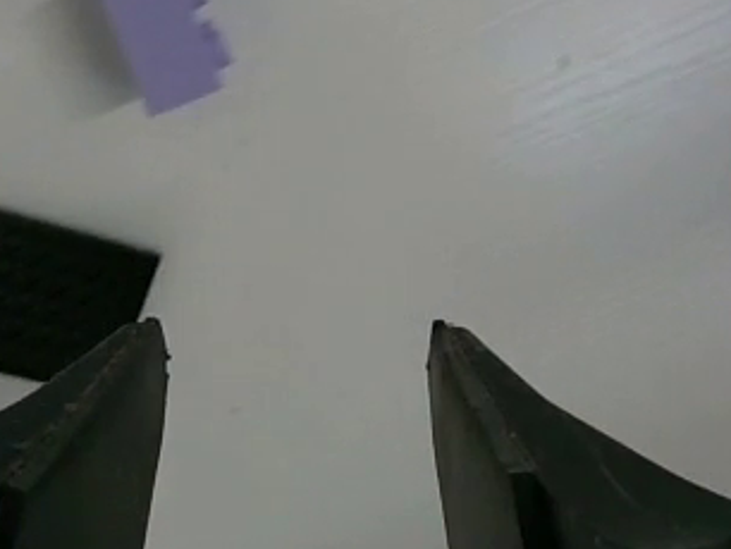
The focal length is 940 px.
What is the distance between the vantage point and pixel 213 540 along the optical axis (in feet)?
1.03

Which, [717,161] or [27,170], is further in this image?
[717,161]

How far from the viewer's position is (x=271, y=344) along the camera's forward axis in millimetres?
291

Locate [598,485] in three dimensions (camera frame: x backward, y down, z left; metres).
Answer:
(-0.083, 0.018, -0.020)

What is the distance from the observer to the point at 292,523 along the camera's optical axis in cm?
32.1

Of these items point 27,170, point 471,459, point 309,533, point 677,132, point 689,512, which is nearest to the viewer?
point 689,512

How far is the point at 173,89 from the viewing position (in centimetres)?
23.0

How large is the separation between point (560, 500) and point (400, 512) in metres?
0.26

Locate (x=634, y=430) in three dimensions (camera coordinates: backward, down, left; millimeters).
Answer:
(-346, 57, -98)

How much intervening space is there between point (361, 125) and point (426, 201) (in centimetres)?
3.3

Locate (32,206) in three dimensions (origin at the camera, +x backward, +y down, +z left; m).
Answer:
(-0.253, -0.019, 0.091)

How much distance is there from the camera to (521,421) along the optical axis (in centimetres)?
10.2

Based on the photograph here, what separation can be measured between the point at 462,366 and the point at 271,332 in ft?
0.56

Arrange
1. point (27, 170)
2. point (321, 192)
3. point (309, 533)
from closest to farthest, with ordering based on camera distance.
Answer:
point (27, 170) → point (321, 192) → point (309, 533)

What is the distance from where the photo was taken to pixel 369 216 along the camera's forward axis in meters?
0.28

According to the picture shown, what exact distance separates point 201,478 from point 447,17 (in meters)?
0.16

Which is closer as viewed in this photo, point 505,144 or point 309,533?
point 505,144

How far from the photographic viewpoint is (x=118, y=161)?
25.5 cm

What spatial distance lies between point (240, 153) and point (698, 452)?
0.21m

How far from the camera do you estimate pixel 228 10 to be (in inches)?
9.73

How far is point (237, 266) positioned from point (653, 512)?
0.21 metres

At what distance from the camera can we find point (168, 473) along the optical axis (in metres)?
0.30

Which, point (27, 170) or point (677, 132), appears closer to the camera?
point (27, 170)
